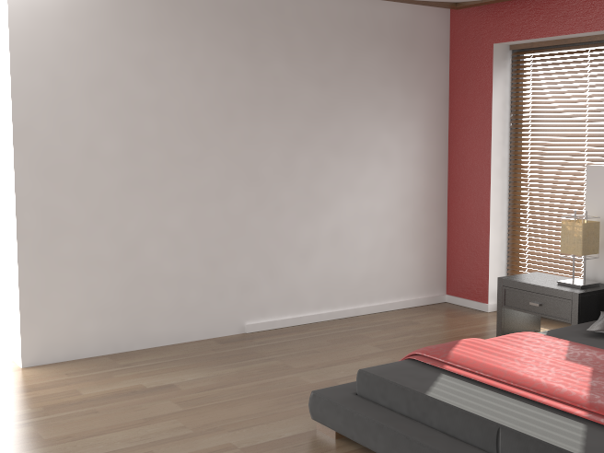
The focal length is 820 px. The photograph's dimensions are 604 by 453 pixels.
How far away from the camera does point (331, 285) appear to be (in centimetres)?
619

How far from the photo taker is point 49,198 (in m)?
5.03

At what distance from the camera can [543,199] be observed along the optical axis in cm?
608

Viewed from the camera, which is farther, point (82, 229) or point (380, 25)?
point (380, 25)

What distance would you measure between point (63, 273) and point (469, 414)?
9.50 feet

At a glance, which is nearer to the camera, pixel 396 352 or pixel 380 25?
pixel 396 352

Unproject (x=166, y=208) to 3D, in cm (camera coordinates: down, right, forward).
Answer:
(-12, -88, 543)

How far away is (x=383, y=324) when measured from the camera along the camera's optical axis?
603 centimetres

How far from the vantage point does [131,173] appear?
529 cm

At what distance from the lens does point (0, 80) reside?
5.06 metres

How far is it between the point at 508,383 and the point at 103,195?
288 centimetres

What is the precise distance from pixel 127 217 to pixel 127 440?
5.99 feet

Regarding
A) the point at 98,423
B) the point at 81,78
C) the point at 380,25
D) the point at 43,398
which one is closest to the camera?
the point at 98,423

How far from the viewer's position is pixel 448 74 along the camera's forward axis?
6616 millimetres

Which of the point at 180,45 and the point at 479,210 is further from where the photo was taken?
the point at 479,210

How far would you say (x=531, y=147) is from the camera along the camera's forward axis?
616 centimetres

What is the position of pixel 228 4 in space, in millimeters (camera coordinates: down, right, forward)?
(-1495, -489, 5531)

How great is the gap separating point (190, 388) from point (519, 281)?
90.0 inches

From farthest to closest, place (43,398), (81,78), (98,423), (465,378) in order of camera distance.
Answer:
(81,78)
(43,398)
(98,423)
(465,378)

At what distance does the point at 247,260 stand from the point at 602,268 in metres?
2.43

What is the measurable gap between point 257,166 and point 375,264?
1308mm

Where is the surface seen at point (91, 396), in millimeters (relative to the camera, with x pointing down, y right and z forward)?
(907, -1119, 4481)

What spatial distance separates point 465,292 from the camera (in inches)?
261
